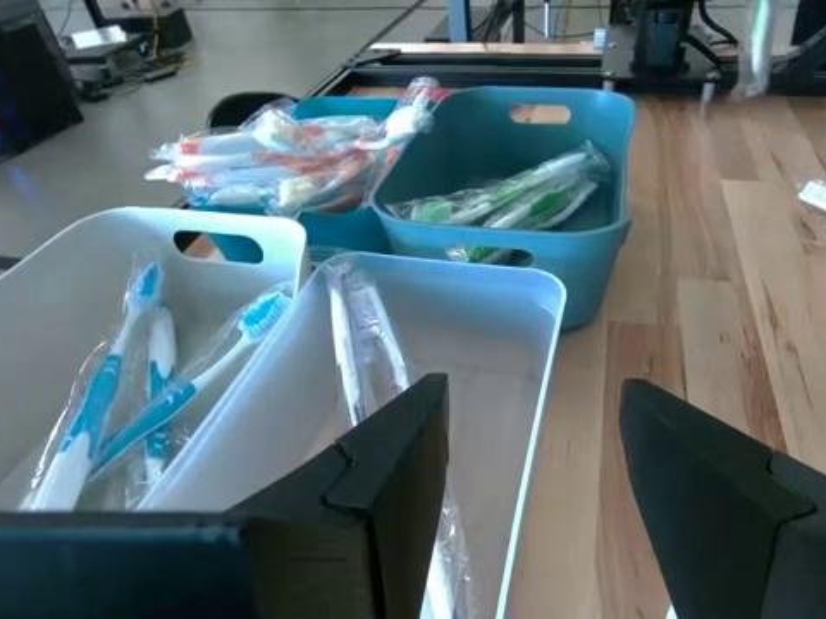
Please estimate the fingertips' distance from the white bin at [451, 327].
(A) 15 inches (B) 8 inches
B
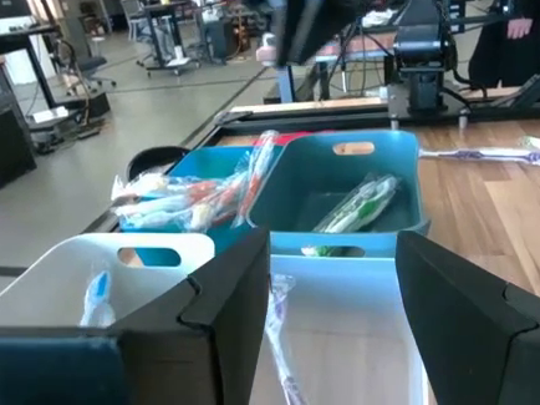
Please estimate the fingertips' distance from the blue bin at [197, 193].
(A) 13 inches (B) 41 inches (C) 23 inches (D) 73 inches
A
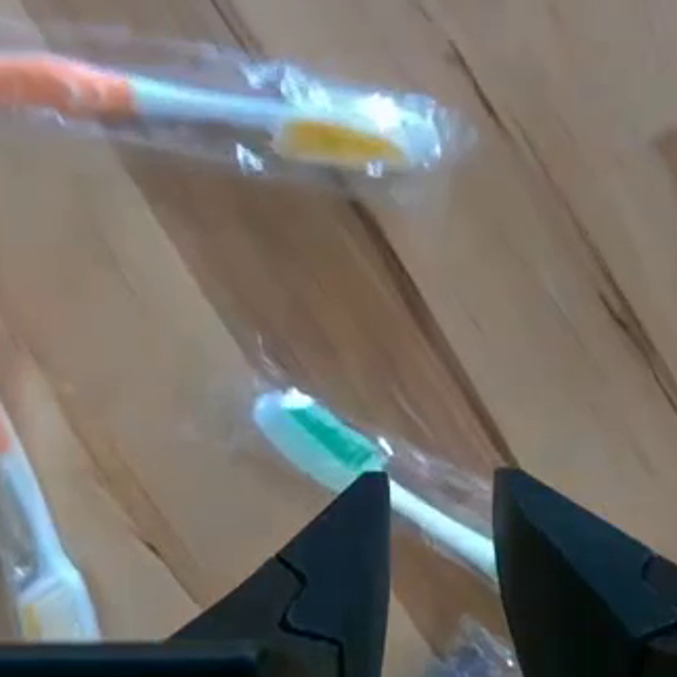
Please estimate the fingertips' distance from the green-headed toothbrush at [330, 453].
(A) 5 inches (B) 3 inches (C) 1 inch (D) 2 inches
D
